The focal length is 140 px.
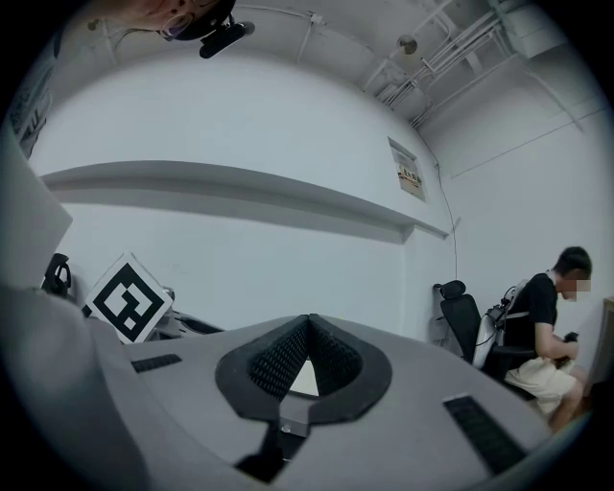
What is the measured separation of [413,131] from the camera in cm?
134.3

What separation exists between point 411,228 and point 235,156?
1213 millimetres

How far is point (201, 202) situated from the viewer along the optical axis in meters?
0.566

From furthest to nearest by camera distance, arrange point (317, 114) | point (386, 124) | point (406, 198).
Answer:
point (386, 124)
point (406, 198)
point (317, 114)

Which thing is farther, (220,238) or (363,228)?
(363,228)

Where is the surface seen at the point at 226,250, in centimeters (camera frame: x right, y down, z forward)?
(-35.3, 3.0, 58.2)

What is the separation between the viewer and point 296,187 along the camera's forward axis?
2.108 feet

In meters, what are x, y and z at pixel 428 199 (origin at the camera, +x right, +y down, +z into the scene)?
(1.101, -0.403, 1.074)

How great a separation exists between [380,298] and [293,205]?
79.6 centimetres

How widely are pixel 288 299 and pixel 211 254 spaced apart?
0.398m

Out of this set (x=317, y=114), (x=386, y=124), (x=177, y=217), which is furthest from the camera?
(x=386, y=124)

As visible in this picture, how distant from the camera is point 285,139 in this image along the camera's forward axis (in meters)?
0.602

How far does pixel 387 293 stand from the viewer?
35.09 inches

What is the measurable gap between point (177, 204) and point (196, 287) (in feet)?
1.262

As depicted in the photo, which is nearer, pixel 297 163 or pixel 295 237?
pixel 297 163

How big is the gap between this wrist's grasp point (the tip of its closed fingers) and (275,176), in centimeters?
57.8

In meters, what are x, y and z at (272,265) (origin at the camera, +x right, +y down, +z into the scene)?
(-0.161, 0.097, 0.649)

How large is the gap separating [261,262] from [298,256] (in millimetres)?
181

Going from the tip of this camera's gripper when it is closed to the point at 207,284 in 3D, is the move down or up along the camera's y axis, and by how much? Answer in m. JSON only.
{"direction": "down", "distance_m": 0.118}

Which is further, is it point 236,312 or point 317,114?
point 317,114

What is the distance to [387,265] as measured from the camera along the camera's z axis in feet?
3.044

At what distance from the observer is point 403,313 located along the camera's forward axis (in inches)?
36.40

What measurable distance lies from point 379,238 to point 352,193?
423 mm

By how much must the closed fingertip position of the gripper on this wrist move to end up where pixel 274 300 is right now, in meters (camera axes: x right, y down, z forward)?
(-0.144, 0.205, 0.519)

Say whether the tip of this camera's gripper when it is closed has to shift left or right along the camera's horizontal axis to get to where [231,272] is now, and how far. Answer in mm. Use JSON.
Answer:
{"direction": "left", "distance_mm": 322}

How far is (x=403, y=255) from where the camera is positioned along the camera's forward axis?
3.318 feet

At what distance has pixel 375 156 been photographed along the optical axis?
84.2 cm
